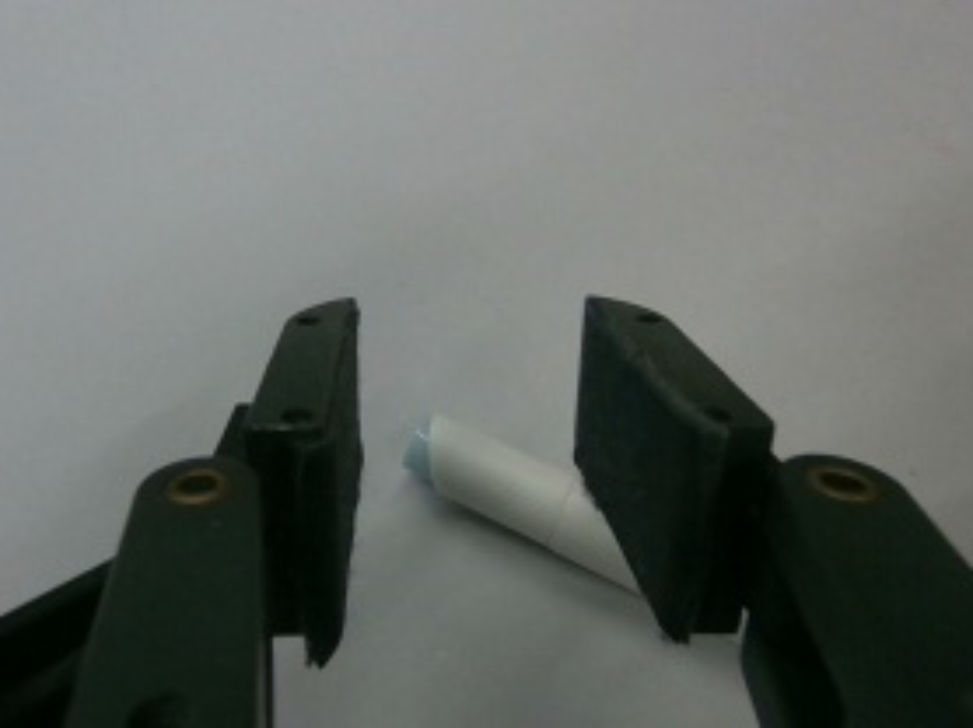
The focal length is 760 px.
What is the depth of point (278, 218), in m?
0.179
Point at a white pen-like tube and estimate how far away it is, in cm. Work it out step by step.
Location: (505, 488)
Endpoints: (518, 532), (551, 466)
Span in the image = √((551 - 518)² + (532 - 466)²) = 74 px
Physical span ≈ 1.3 cm
Distance = focal length × physical span / span in the image = 760 × 1.3 / 74 = 13.4 cm
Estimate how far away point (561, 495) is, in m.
0.127
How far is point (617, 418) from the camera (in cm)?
9.2
